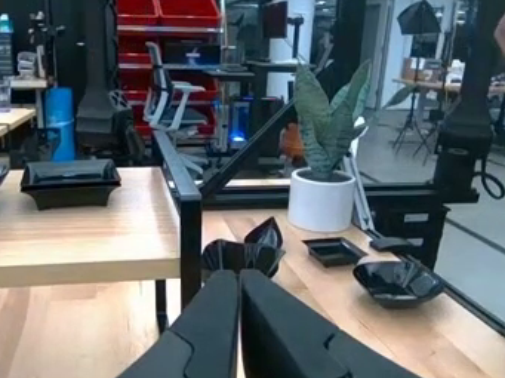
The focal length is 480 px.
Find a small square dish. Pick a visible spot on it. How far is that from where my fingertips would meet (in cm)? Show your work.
Where the fingertips would meet: at (241, 296), depth: about 11.0 cm
Small square dish: at (335, 252), depth: about 60.3 cm
Forward = object depth - fingertip depth = 60.3 - 11.0 = 49.3 cm
Right of the fingertips: about 16.4 cm
Down from the fingertips: about 3.1 cm
Straight-line distance = sqrt(forward^2 + right^2 + down^2) = sqrt(49.3^2 + 16.4^2 + 3.1^2) = 52.0 cm
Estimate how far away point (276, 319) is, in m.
0.08
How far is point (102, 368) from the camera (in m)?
0.41
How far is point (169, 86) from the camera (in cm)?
347.8
